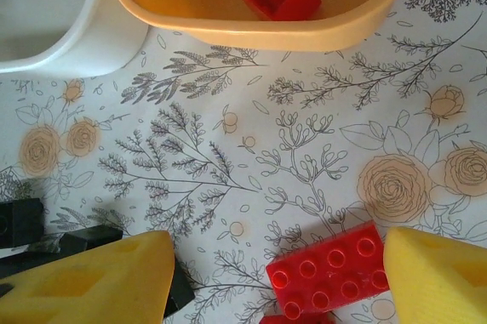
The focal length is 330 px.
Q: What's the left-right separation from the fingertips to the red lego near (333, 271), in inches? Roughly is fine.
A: 1 in to the right to line up with the red lego near (333, 271).
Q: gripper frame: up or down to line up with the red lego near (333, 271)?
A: For pointing at the red lego near (333, 271), the required vertical shift in the gripper frame is down.
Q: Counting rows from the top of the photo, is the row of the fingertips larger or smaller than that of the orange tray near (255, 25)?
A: The row number is larger for the fingertips.
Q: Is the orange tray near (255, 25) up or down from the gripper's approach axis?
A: In the gripper's own frame, pointing straight at the orange tray near (255, 25) requires the gripper to move up.
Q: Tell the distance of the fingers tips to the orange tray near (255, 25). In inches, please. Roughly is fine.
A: 4 in from the fingertips.
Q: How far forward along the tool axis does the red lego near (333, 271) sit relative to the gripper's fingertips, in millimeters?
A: Around 51 mm to go.
